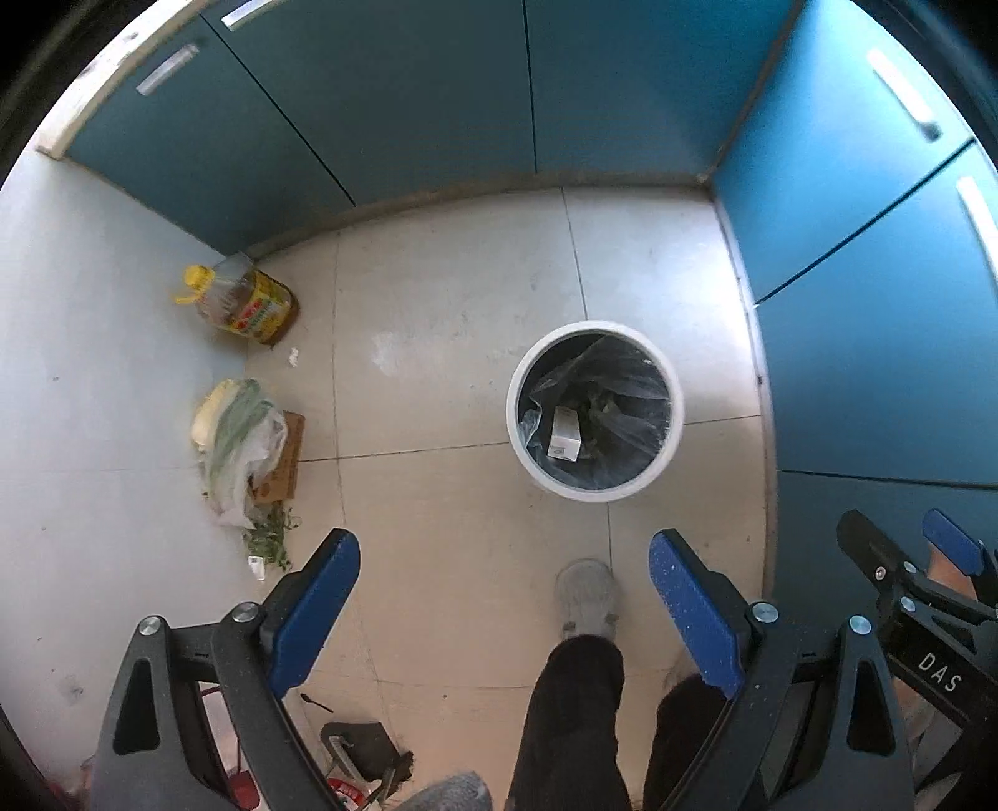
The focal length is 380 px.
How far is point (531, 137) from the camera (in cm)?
57.5
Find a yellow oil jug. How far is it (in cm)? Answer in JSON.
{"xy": [241, 303], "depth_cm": 65.3}
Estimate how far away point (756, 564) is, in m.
0.680
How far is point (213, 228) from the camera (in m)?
0.632
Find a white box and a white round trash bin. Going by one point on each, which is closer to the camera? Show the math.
White box: pixel (565, 431), depth ≈ 59.1 cm
White round trash bin: pixel (663, 465), depth ≈ 48.3 cm
Comparison: 48.3 < 59.1
Answer: white round trash bin
